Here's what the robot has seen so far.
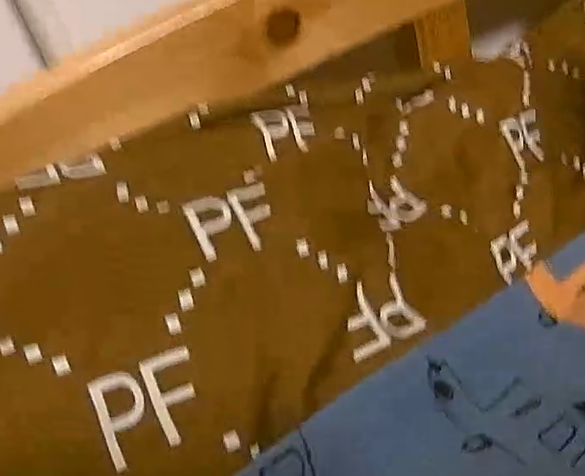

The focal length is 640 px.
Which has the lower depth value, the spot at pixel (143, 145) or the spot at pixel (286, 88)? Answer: The spot at pixel (143, 145)
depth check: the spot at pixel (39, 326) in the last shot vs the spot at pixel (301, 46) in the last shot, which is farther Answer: The spot at pixel (301, 46) in the last shot
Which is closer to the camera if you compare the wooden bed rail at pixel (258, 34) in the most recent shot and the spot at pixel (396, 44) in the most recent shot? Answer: The wooden bed rail at pixel (258, 34) in the most recent shot
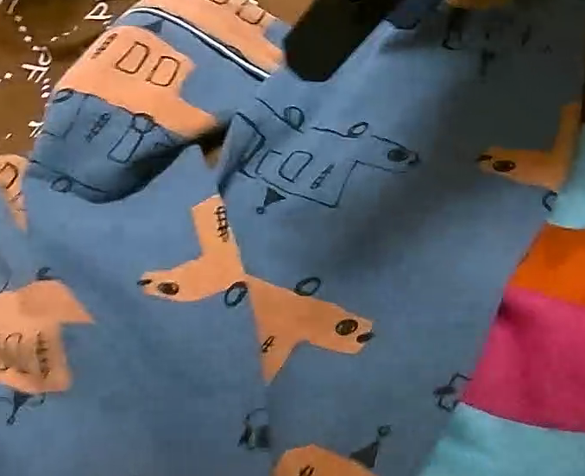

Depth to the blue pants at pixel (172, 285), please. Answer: 9.3 inches
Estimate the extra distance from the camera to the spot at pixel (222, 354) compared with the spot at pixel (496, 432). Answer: 1.8 inches
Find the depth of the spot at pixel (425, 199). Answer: 9.4 inches
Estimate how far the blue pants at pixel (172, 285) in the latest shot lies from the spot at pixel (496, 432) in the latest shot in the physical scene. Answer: 5.1 inches
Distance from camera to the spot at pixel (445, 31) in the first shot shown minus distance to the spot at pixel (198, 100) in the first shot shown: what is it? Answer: 2.9 inches
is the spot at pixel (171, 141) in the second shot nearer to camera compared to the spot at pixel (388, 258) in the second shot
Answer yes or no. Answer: No
